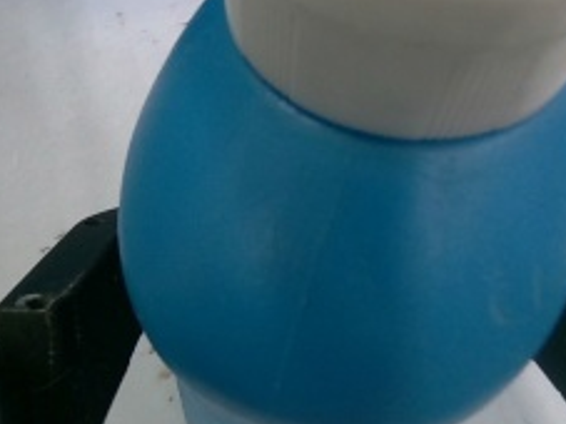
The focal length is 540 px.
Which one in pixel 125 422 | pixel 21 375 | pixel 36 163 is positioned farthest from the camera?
pixel 36 163

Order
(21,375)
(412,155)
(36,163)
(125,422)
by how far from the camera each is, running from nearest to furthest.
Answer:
(412,155), (21,375), (125,422), (36,163)

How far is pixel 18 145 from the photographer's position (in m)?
0.255

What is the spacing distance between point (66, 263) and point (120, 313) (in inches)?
0.53

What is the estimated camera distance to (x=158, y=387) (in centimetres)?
20.0

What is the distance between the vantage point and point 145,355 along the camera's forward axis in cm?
20.6

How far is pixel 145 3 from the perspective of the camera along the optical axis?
0.313m

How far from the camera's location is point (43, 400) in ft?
0.237

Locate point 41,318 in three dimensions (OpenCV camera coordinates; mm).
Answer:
(-31, 14, 69)

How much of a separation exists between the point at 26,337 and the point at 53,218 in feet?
0.589

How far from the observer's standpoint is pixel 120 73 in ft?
0.928

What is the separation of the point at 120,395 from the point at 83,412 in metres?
0.129

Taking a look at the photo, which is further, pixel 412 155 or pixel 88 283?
pixel 88 283

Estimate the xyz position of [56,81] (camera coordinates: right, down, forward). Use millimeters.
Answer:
(-118, -68, 278)

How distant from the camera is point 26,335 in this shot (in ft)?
0.229

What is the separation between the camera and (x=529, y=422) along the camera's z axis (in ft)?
0.656

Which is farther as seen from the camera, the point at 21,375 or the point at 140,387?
the point at 140,387

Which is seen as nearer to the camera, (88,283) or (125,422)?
(88,283)

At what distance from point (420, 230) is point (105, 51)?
0.277 metres

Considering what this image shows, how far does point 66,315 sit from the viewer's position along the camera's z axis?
73 mm

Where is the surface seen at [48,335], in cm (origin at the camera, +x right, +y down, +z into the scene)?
(-3.0, 1.6, 7.0)
